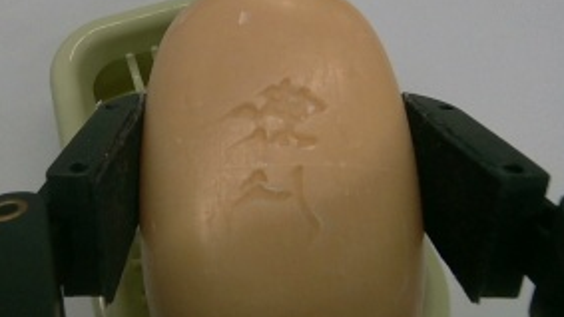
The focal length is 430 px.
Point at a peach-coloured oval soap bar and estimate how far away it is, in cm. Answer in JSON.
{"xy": [282, 208], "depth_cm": 7.1}
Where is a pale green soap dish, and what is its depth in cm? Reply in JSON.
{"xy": [104, 54], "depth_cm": 14.1}
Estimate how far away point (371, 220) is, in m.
0.072
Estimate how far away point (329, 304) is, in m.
0.068
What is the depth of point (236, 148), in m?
0.075
